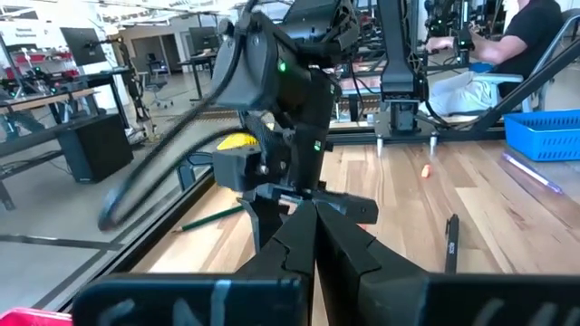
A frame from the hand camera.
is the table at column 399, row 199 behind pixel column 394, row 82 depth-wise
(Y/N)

N

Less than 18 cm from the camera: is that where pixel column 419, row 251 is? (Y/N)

N

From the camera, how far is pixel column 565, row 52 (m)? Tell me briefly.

The estimated depth of pixel column 565, row 52 from the camera is 0.515 m.

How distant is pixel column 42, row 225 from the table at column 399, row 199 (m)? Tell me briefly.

Between the table at column 399, row 199 and pixel column 42, row 225, the distance is 2.745 m.

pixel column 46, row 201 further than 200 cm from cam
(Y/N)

Y

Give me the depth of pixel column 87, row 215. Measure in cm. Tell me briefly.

The depth of pixel column 87, row 215 is 229.8 cm.

